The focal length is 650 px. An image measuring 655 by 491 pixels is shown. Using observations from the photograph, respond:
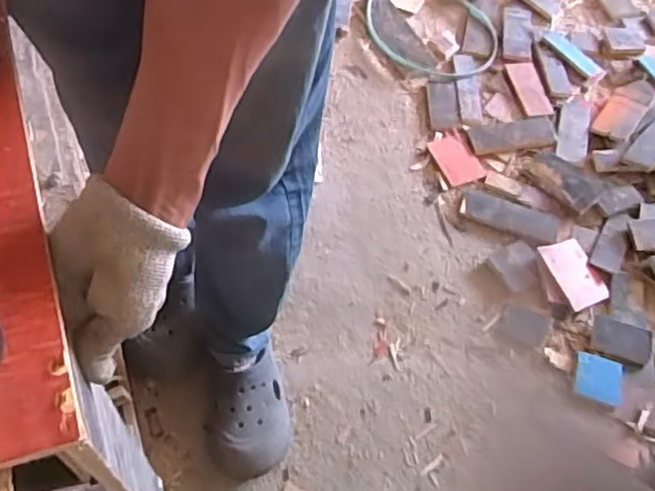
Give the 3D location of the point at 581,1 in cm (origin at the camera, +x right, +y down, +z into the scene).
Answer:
(64.9, -62.5, 168.1)

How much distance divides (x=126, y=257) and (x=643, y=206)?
1.16m

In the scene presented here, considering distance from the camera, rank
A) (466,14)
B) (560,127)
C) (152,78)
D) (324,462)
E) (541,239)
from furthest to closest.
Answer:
(466,14) → (560,127) → (541,239) → (324,462) → (152,78)

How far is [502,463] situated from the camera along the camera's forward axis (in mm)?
1042

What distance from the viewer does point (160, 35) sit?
366 millimetres

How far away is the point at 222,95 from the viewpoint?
388mm

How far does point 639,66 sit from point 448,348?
87.6 cm

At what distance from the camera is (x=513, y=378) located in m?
1.13

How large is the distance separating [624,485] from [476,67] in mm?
933

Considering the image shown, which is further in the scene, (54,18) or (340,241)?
(340,241)

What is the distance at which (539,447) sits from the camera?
1060 mm

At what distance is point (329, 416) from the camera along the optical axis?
1.05 m

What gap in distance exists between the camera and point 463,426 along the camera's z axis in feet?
3.50

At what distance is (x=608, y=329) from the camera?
3.825ft

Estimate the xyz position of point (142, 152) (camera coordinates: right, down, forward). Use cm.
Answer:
(-11.4, -5.7, 39.9)

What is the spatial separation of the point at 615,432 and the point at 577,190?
0.48m

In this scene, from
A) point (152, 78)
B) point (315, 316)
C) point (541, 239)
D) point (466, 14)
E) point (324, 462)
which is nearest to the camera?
point (152, 78)

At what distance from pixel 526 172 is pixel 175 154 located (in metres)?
1.07

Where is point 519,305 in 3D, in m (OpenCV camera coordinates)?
(0.349, 0.109, 1.193)

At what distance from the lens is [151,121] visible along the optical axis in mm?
385

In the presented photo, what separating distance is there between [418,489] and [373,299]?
33.1 cm

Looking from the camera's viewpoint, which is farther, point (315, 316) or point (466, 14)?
point (466, 14)

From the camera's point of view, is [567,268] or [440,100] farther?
[440,100]
